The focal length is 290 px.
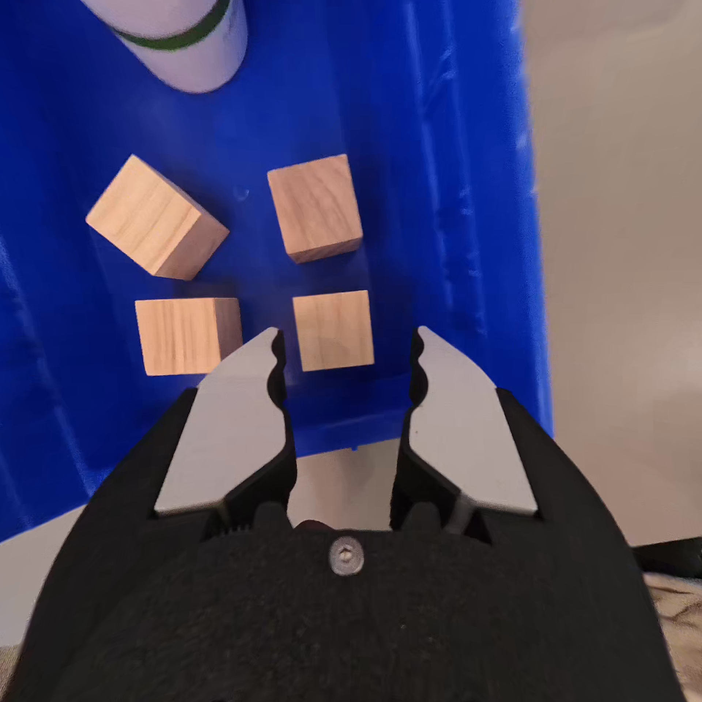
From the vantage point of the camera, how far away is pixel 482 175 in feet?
0.339

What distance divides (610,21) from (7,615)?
0.561m

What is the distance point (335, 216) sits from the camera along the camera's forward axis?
0.144 m

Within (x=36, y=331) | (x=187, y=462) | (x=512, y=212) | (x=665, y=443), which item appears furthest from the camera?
(x=665, y=443)

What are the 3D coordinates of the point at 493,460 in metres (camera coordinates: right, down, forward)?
(0.033, 0.026, 0.069)

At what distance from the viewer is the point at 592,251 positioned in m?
0.194

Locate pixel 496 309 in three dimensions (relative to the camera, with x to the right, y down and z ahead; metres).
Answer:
(0.055, -0.016, 0.111)

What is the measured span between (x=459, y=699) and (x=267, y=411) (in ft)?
0.211

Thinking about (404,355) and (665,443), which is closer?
(404,355)

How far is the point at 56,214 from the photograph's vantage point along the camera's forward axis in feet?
0.517

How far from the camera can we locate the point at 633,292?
0.200 metres

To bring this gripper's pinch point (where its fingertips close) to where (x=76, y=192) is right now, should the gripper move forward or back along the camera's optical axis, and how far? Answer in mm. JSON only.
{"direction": "forward", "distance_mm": 28}

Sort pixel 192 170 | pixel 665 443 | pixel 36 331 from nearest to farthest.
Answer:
pixel 36 331 < pixel 192 170 < pixel 665 443

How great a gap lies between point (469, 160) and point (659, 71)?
19.0cm

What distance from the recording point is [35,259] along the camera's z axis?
14.2 centimetres

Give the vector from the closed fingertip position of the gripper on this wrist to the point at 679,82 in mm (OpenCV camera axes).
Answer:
(202, -155, 37)

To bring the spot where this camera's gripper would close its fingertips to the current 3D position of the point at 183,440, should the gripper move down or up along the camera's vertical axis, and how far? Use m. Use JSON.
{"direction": "down", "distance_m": 0.032}

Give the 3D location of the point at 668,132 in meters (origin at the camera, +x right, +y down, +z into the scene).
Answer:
(0.199, -0.137, 0.185)

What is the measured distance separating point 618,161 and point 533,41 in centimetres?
8.8

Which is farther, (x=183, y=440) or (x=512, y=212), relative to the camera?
(x=512, y=212)

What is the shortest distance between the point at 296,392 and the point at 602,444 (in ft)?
0.742

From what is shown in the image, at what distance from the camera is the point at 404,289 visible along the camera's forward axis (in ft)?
0.621

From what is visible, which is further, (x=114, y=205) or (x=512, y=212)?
(x=114, y=205)

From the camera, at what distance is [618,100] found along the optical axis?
181 mm

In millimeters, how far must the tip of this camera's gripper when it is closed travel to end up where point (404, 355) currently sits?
67

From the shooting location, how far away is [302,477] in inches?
8.24

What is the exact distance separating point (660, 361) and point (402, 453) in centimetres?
24.8
